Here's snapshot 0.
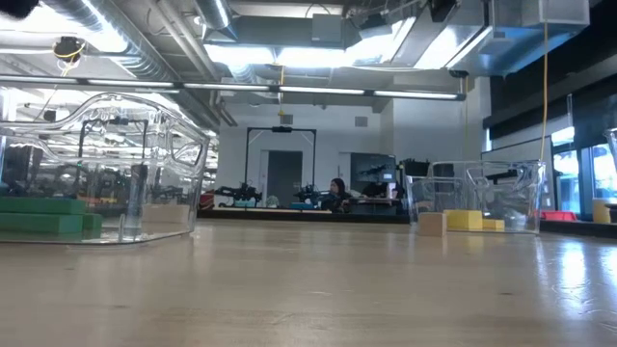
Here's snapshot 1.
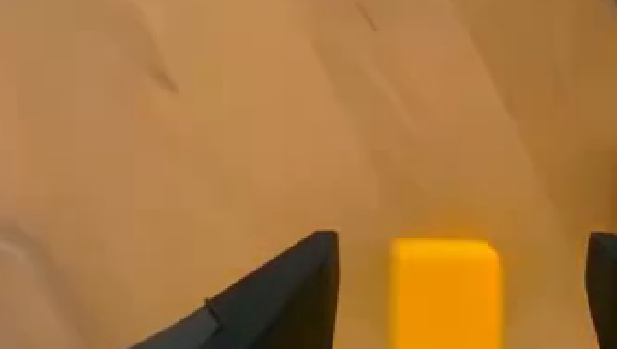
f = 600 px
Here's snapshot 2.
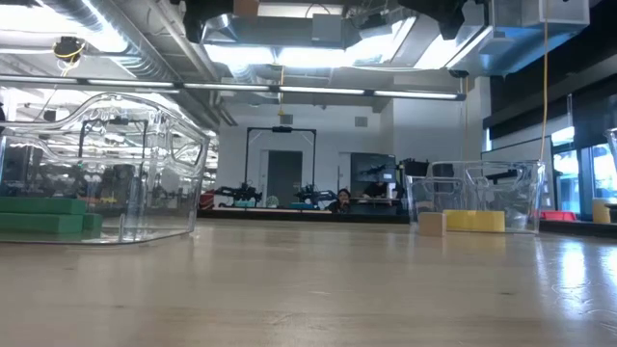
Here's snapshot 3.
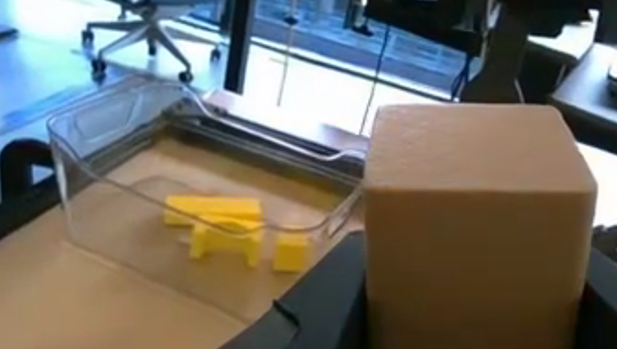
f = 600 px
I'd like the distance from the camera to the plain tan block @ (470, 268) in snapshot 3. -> 7.6 cm
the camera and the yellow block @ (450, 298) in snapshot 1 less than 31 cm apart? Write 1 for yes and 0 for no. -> 1
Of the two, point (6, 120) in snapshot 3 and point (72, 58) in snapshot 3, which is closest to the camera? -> point (6, 120) in snapshot 3
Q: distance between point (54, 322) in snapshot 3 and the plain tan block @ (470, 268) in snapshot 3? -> 47.9 cm
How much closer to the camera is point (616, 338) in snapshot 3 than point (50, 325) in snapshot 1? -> 15.8 cm
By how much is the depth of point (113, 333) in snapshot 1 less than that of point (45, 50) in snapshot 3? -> 316.3 cm
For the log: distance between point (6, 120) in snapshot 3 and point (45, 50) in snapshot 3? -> 88.0 cm
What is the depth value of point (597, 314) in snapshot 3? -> 7.3 cm
